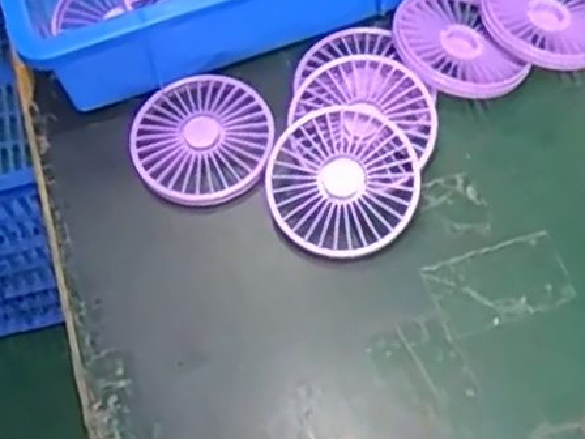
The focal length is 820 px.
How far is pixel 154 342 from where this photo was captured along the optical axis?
46.2 cm

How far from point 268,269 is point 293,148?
0.072m

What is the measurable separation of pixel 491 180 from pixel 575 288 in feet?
0.262

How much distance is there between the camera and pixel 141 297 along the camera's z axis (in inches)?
18.60

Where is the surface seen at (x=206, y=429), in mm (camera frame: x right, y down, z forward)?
(-46, 112, 440)

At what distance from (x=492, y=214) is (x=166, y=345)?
0.665ft

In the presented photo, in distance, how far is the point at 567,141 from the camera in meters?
0.499

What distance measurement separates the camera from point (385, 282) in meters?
0.465

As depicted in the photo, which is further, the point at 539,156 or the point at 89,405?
the point at 539,156

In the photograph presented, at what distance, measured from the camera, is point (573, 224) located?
474 mm

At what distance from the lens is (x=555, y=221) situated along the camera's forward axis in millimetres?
476

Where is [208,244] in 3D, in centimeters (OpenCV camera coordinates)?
(-4.9, 1.5, 48.2)

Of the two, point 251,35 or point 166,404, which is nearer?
point 166,404

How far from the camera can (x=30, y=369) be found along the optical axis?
1.200 meters

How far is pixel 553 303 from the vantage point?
45.6cm

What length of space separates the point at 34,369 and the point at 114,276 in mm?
792

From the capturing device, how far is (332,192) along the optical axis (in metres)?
0.471

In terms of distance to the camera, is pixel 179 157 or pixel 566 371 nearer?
pixel 566 371

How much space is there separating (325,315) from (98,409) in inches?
5.28

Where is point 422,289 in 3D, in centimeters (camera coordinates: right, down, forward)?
(7.3, 3.9, 46.1)
